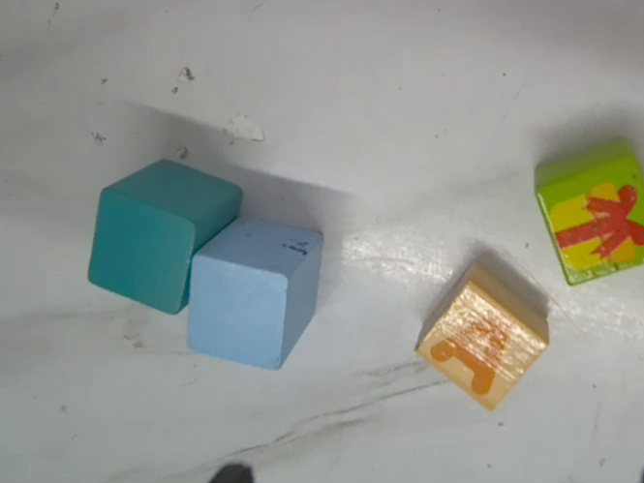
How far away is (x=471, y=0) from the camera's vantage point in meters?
0.176

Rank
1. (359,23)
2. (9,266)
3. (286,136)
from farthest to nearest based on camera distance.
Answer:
(9,266) → (286,136) → (359,23)

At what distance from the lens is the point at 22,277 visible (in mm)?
261

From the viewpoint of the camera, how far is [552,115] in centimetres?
17.9

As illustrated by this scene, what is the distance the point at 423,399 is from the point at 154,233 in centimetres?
10.0

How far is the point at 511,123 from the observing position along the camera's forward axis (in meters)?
0.184

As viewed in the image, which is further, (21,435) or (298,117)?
(21,435)

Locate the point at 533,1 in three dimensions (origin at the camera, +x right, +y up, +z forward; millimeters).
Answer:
(59, 64, 170)

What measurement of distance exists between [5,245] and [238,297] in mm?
106

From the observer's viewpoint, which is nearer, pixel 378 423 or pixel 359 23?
pixel 359 23

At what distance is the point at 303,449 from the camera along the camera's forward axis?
9.79 inches

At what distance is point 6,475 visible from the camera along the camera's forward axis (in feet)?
0.973

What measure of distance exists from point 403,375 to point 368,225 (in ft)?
0.165

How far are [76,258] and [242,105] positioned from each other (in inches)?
3.32

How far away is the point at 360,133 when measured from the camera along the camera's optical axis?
0.659ft

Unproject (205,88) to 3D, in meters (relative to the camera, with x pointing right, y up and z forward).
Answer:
(-0.036, 0.047, 0.213)

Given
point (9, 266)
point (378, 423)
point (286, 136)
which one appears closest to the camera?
point (286, 136)

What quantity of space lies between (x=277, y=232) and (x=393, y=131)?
0.157ft

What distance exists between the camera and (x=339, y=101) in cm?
19.9

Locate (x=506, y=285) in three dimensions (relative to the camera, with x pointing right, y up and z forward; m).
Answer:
(0.059, -0.012, 0.202)

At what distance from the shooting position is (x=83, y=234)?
246 mm

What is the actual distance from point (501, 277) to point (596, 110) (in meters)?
0.057
